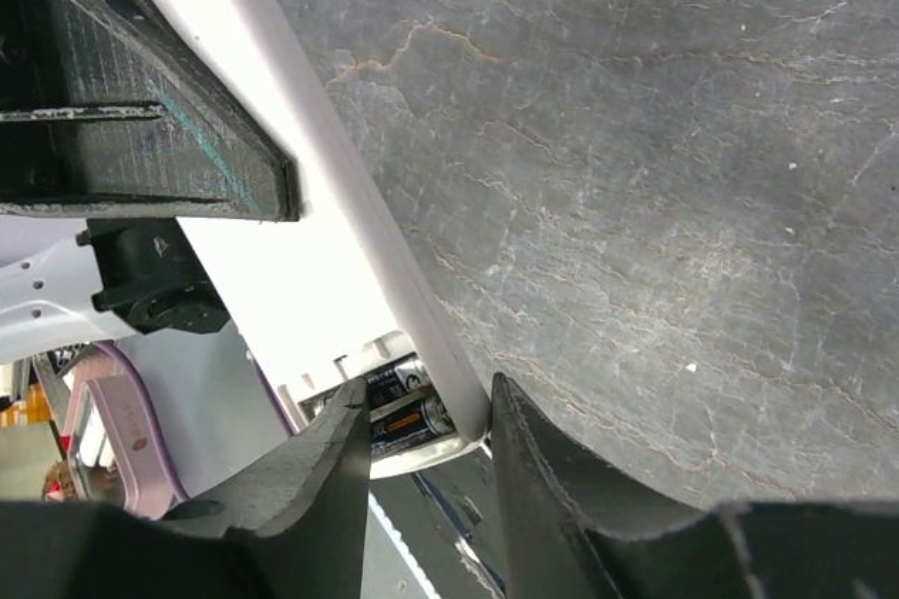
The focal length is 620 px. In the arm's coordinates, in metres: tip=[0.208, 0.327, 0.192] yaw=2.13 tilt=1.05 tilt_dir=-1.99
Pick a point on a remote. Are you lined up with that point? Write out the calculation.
Remote: pixel (322, 160)
Going straight down, the gripper lands at: (432, 388)
Error right in the picture ≈ -0.006 m
Error up in the picture ≈ 0.052 m
Picture right, in the arm's axes = (cos(yaw), sin(yaw)) = (cos(2.13), sin(2.13)) = (-0.531, 0.848)
Picture up, in the arm's axes = (-sin(yaw), cos(yaw)) = (-0.848, -0.531)
Move = error right * picture right + error up * picture up = -0.006 * (-0.531, 0.848) + 0.052 * (-0.848, -0.531) = (-0.041, -0.033) m
New position = tip + move = (0.208, 0.327) + (-0.041, -0.033) = (0.167, 0.294) m
Length of the move = sqrt((-0.041)^2 + (-0.033)^2) = 0.053 m
Lined up (within 0.02 m)? 0.053 >= 0.02, so no
